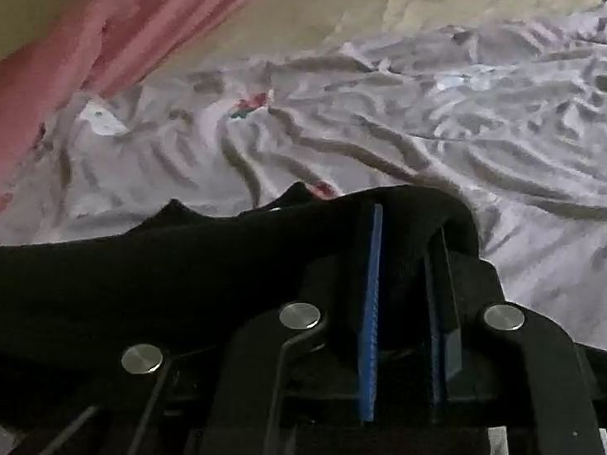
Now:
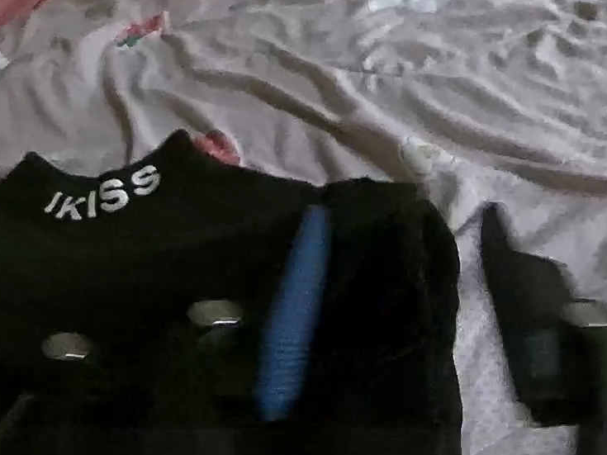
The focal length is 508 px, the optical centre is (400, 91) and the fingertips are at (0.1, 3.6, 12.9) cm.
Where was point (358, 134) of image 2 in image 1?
[429, 183]
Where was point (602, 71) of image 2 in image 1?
out of view
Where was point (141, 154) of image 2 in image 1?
[267, 201]
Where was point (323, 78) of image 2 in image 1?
[404, 144]
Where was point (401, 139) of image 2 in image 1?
[460, 186]
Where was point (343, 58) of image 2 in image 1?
[418, 128]
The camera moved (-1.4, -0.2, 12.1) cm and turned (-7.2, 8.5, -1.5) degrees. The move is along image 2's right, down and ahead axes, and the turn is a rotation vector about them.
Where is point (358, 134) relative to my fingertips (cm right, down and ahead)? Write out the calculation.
In image 1: (429, 183)
Lens distortion: too large to triangulate
Estimated depth ≈ 29.9 cm
Right of the camera = (x − centre x) × depth ÷ focal length = (358 − 400) × 29.9 ÷ 508 = -2.5 cm
Down from the camera = (y − centre y) × depth ÷ focal length = (134 − 91) × 29.9 ÷ 508 = 2.5 cm
From the fingertips = (right, down, depth) − fingertips = (-2.5, 2.5, 29.9) − (0.1, 3.6, 12.9) = (-2.6, -1.1, 17.0) cm
Between the fingers? no
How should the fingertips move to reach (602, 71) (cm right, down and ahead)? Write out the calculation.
In image 1: out of view, so can't triangulate
Estimated depth ≈ 32.1 cm
Right of the camera ≈ 13.5 cm
Down from the camera ≈ -1.3 cm
From the fingertips = (right, down, depth) − fingertips = (13.5, -1.3, 32.1) − (0.1, 3.6, 12.9) = (13.4, -4.9, 19.2) cm
Between the fingers? no
